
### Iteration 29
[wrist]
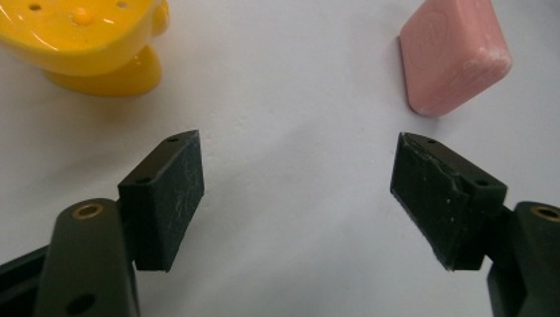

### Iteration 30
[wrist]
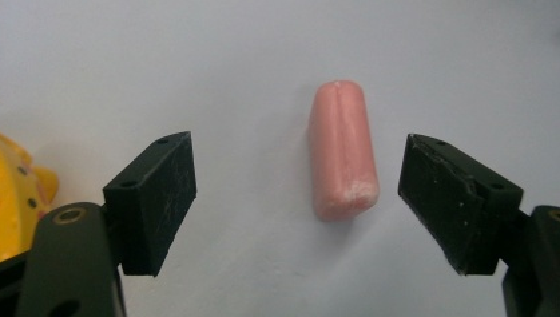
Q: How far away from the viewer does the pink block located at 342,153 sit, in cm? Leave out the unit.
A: 15.7
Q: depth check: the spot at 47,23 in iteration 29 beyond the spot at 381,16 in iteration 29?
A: nope
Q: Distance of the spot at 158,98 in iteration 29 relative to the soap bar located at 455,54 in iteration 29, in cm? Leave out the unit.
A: 15.8
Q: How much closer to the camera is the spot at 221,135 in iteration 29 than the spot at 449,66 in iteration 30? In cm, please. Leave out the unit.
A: 10.0
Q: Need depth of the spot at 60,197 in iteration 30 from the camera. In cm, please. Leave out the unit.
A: 20.0
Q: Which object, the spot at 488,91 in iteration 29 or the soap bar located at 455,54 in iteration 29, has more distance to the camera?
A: spot at 488,91 in iteration 29
